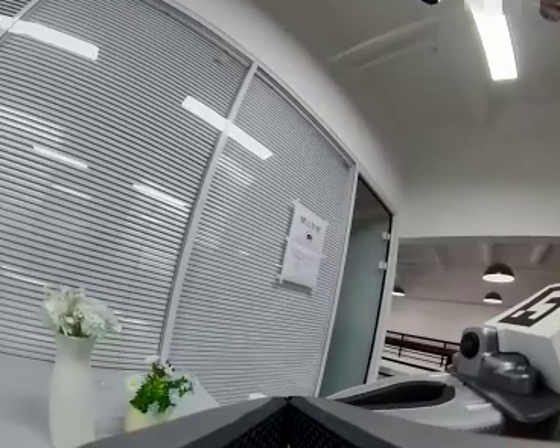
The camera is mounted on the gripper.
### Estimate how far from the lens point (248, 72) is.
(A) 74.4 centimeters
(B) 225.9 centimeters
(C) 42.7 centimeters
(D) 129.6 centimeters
(D) 129.6 centimeters

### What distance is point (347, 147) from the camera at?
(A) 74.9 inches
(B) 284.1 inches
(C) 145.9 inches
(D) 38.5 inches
(A) 74.9 inches

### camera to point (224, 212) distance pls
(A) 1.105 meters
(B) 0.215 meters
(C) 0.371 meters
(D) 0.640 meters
(A) 1.105 meters

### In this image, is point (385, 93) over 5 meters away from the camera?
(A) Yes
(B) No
(B) No

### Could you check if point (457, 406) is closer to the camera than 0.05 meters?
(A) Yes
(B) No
(B) No

